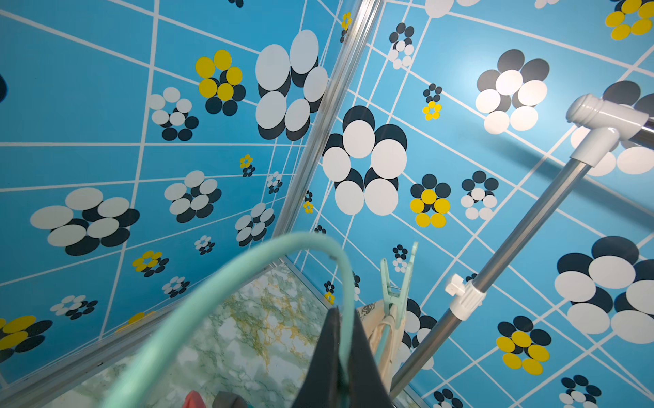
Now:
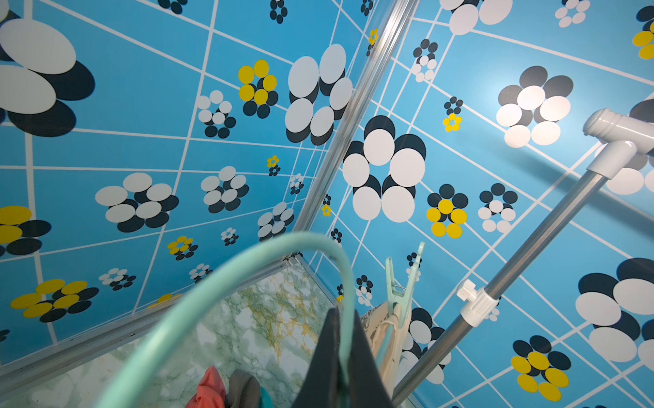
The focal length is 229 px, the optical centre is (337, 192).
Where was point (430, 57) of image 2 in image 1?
[407, 42]
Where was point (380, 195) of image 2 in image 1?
[363, 188]
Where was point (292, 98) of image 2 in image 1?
[262, 91]
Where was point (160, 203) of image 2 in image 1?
[117, 219]
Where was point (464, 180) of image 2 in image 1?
[446, 169]
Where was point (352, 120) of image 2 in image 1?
[329, 112]
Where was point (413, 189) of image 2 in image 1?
[395, 180]
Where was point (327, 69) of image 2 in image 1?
[298, 58]
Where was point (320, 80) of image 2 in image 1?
[291, 70]
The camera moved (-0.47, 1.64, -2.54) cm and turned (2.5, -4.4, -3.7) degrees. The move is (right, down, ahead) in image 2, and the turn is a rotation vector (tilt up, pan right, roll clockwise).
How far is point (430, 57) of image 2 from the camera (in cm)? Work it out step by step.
Same point in image 1: (407, 42)
Lens distortion: small, but non-square pixels can throw off triangulation
Depth by eye ≈ 52.8 cm
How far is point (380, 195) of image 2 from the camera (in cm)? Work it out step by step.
Same point in image 1: (363, 188)
Lens distortion: small
Without the rotation = (363, 188) rotated by (-2.5, 4.4, 3.7) degrees = (381, 200)
Parallax in y = 200 - 195 = 5 px, too small to triangulate
Depth by eye ≈ 62.8 cm
